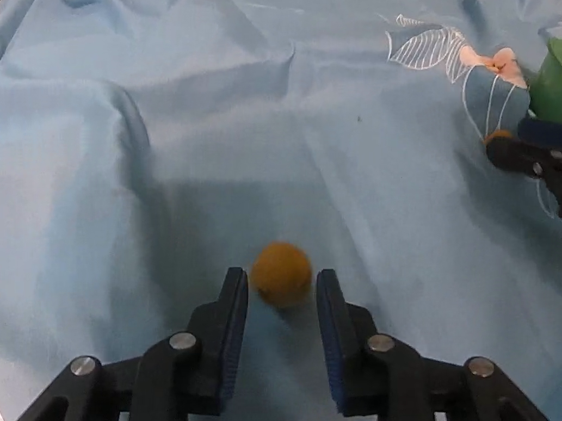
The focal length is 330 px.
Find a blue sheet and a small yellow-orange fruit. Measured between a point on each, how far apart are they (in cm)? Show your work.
Blue sheet: at (183, 84), depth: about 17.3 cm
Small yellow-orange fruit: at (280, 275), depth: about 11.2 cm
Gap in the image plane: about 10.5 cm
Depth gap = 17.3 - 11.2 = 6.1 cm
Distance = sqrt(gap in the image plane^2 + depth gap^2) = sqrt(10.5^2 + 6.1^2) = 12.1 cm
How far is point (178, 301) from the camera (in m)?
0.13
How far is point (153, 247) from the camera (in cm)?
11.9
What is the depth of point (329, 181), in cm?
18.1
